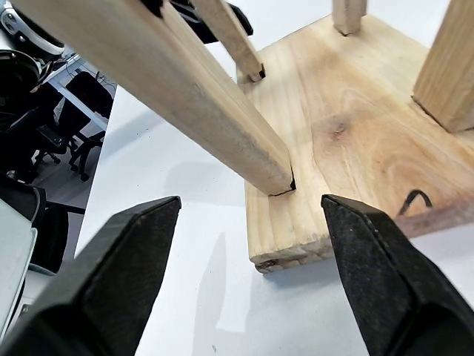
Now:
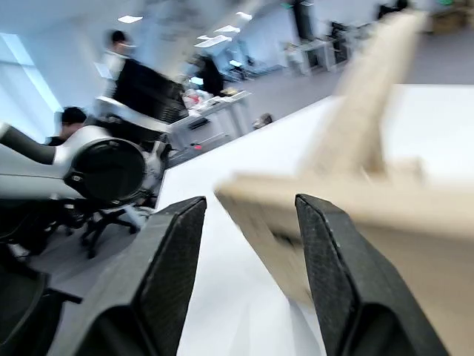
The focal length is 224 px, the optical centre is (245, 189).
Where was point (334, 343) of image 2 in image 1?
on the gripper
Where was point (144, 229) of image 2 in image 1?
on the gripper
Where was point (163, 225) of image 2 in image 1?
on the gripper
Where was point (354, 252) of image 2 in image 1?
on the gripper
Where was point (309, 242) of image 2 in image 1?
on the gripper
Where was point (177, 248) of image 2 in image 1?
on the gripper
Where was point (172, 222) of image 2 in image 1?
on the gripper
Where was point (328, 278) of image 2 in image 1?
on the gripper
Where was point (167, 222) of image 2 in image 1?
on the gripper
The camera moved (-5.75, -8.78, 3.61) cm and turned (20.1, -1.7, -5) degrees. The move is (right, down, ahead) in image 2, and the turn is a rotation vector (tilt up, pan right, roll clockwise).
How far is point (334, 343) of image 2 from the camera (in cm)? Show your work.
Match in image 1: it moves with the camera, so can't triangulate
Depth by eye: about 6.3 cm
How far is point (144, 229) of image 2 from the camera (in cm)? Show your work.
Match in image 1: it moves with the camera, so can't triangulate
Depth by eye: about 7.0 cm
